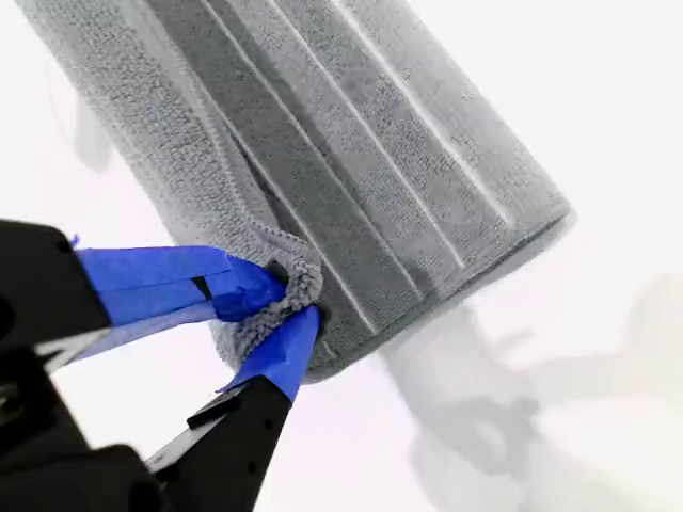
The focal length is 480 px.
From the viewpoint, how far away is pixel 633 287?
164mm

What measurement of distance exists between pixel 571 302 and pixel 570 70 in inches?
3.15

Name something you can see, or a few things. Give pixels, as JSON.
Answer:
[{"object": "towel", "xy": [372, 159]}]

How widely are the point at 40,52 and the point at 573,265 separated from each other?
0.355 meters

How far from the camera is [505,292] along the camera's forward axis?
189mm

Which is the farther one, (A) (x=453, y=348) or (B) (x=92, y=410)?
(B) (x=92, y=410)

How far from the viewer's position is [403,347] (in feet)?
0.720

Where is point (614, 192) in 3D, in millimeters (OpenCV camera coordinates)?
(89, -21, 161)

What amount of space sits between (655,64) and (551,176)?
44 mm

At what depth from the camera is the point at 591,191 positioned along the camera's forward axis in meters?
0.165

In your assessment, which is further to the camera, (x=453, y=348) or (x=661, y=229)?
(x=453, y=348)

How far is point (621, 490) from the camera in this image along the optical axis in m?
0.179

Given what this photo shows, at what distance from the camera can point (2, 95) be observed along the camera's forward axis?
0.362 metres

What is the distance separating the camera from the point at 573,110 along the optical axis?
0.160m

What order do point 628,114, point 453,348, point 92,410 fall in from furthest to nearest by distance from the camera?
point 92,410 > point 453,348 > point 628,114

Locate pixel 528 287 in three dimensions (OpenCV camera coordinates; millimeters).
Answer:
(70, 12, 184)

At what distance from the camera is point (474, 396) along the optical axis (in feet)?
0.674
